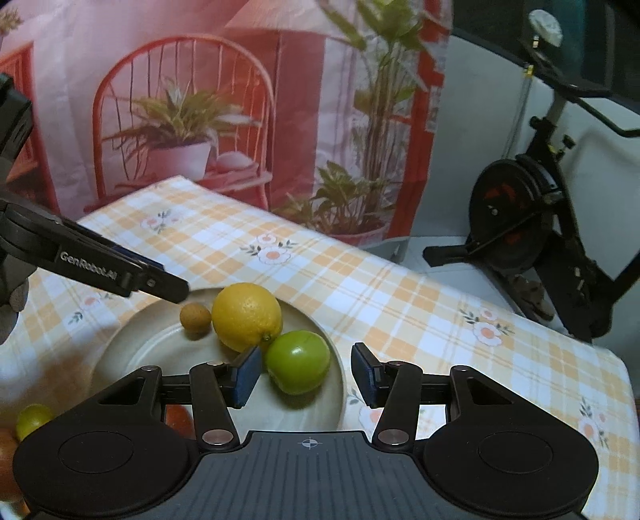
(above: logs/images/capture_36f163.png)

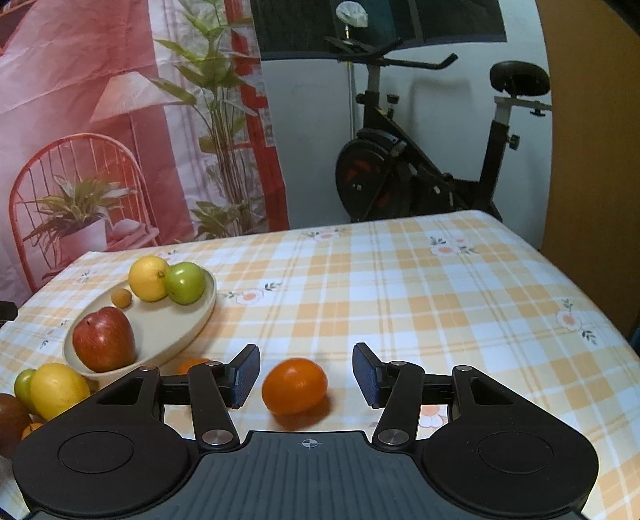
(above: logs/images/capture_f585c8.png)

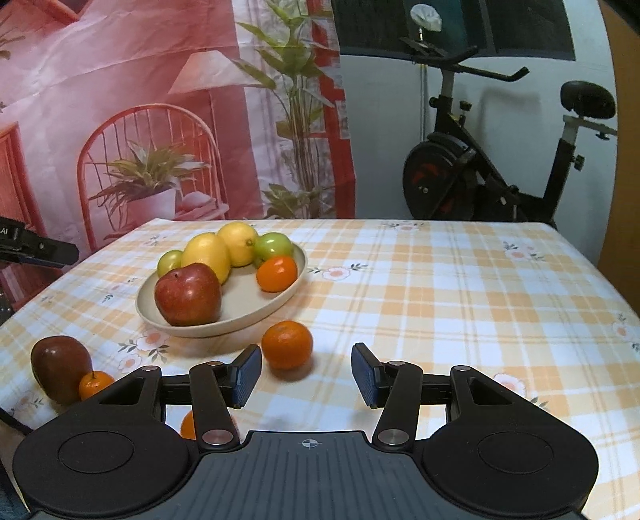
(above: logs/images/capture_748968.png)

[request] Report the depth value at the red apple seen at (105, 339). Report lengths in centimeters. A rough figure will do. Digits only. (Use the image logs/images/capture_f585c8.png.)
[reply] 20
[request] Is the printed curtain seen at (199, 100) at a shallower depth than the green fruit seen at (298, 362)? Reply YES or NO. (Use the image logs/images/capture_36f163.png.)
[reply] NO.
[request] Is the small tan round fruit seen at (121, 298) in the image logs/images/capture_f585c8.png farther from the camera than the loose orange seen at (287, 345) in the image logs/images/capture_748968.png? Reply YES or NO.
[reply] YES.
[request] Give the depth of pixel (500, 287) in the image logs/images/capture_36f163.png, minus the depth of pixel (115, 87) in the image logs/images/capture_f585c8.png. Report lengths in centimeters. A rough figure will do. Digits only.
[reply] 56
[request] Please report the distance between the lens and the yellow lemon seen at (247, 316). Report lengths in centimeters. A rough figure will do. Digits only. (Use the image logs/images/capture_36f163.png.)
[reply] 21
